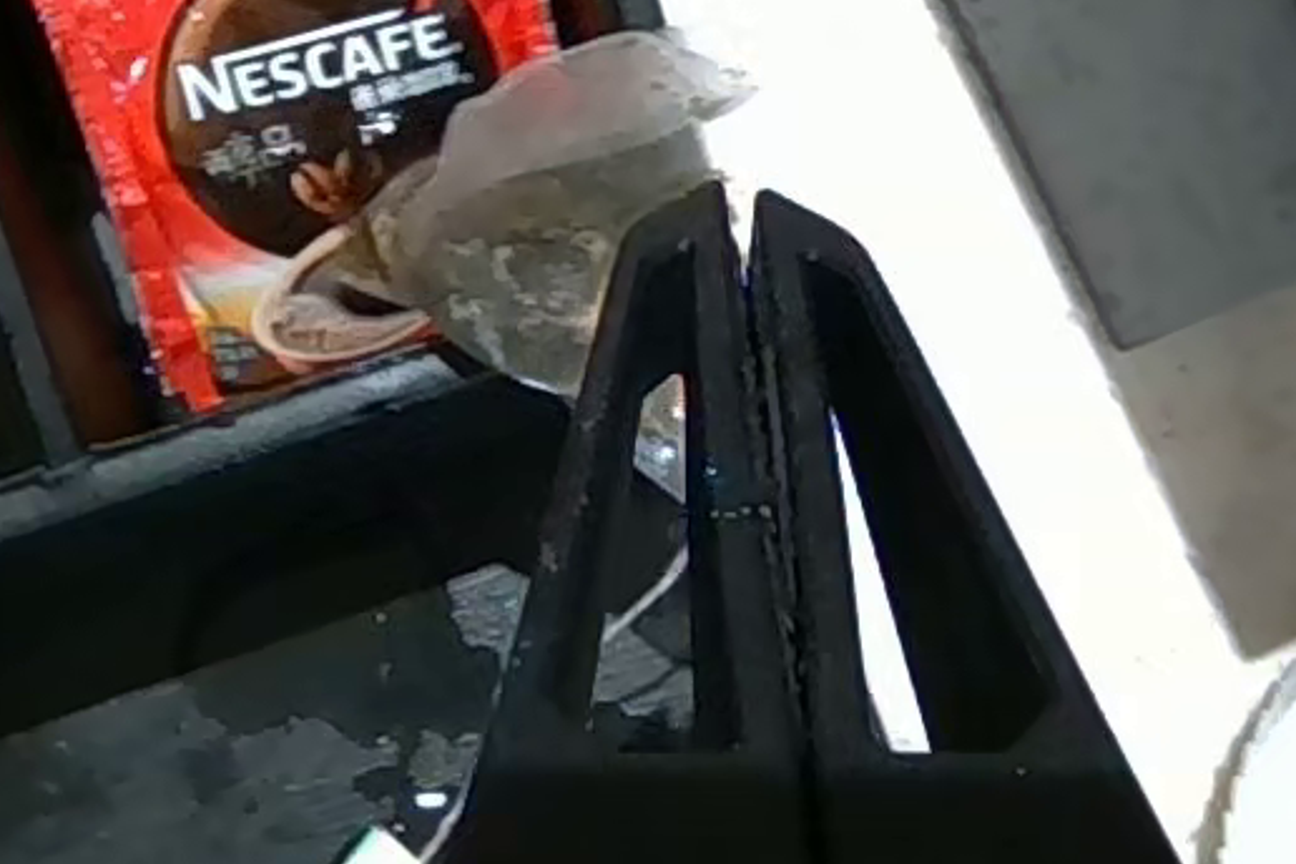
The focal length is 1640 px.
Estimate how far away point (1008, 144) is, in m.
0.27
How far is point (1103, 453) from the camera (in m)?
0.26
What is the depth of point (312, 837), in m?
0.24
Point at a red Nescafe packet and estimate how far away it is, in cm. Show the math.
Pixel: (280, 26)
Opposite edges: (103, 186), (551, 36)
Span in pixels = sqrt((551 - 103)**2 + (186 - 36)**2) = 472 px
True span ~ 6.2 cm
Depth = focal length * true span / span in pixels = 1640 * 6.2 / 472 = 21.5 cm
